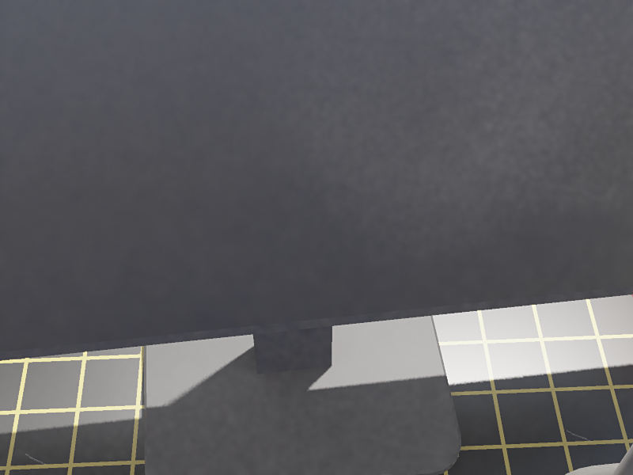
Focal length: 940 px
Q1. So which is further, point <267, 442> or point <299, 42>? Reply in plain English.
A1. Checking point <267, 442> against point <299, 42>, the farther from the camera turns out to be point <267, 442>.

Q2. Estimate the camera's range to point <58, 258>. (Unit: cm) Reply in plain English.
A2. Along the camera's viewing axis, point <58, 258> is 54.2 centimetres out.

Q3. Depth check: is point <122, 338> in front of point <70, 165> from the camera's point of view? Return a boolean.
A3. False

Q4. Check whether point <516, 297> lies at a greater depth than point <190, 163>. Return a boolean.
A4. True

